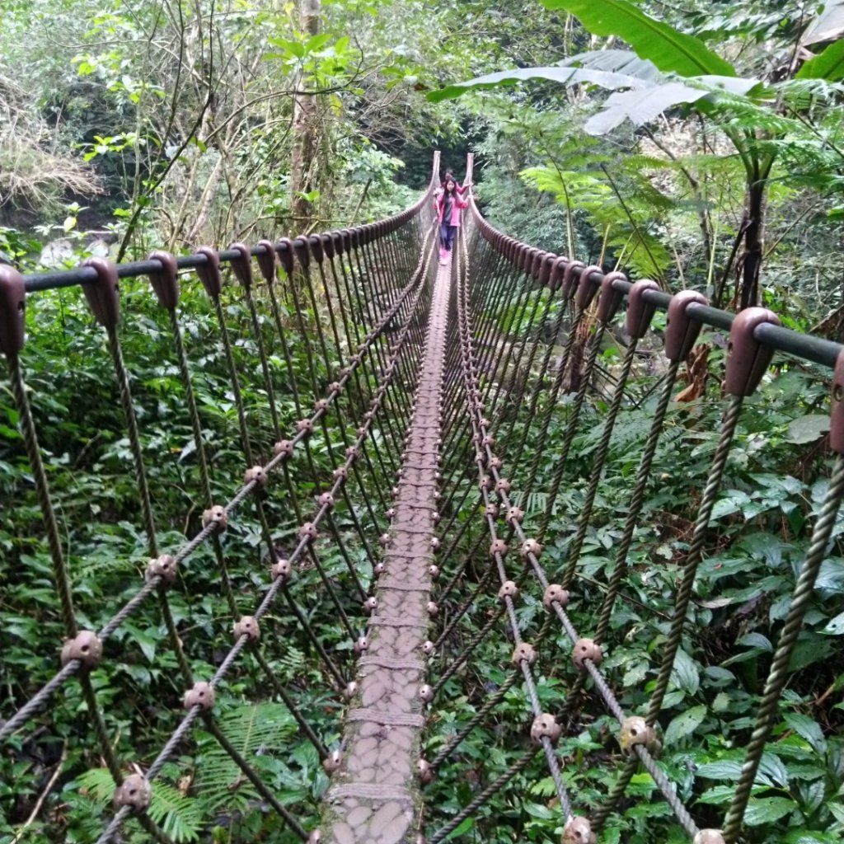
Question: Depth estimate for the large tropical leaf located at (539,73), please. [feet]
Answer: I'd estimate 15.9 ft.

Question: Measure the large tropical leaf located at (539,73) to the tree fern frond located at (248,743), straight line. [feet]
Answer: About 11.3 ft.

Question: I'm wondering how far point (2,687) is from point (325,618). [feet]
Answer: It's about 5.2 ft.

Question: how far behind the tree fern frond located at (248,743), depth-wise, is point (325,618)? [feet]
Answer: Something like 3.6 ft.

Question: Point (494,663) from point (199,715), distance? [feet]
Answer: Roughly 6.4 ft.

